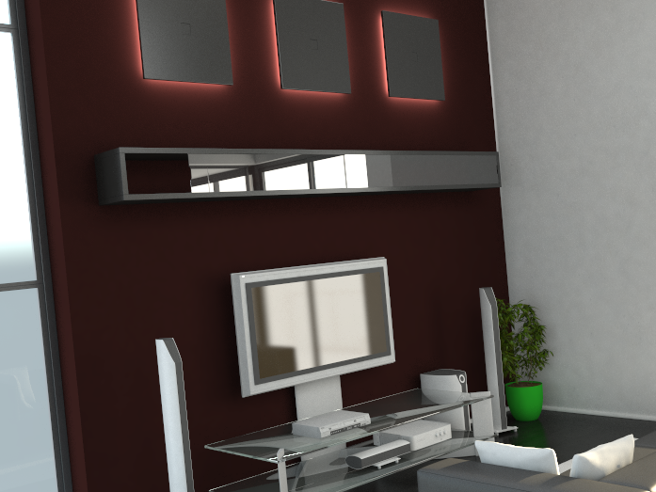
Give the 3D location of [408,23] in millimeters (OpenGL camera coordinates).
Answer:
(645, 1803, -6839)

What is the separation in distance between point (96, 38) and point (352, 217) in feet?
7.62

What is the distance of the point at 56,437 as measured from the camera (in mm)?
4870

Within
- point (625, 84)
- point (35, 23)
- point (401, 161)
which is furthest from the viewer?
point (625, 84)

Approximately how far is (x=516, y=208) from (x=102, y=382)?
418 cm

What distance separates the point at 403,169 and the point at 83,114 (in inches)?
97.3

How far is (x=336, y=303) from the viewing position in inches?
233

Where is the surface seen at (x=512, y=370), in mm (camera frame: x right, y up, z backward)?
(1551, -1048, -7061)

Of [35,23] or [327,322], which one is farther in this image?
[327,322]

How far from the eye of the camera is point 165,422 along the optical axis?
4800 millimetres

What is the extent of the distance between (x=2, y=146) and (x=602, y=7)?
475 centimetres

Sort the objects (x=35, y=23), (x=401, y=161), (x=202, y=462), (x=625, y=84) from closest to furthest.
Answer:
(x=35, y=23) < (x=202, y=462) < (x=401, y=161) < (x=625, y=84)

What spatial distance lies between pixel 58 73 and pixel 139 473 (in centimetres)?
242

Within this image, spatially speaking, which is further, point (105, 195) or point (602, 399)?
point (602, 399)

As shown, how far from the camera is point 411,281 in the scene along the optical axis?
22.2ft

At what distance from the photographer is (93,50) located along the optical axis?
497 cm

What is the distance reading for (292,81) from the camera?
595cm

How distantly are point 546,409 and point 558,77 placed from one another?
2.87 metres

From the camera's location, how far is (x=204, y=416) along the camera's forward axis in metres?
5.33

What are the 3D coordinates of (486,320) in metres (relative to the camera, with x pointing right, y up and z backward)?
(1.26, -0.60, -6.72)

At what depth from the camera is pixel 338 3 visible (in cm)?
631

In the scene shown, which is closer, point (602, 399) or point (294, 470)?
point (294, 470)

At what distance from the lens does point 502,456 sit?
3.42 m
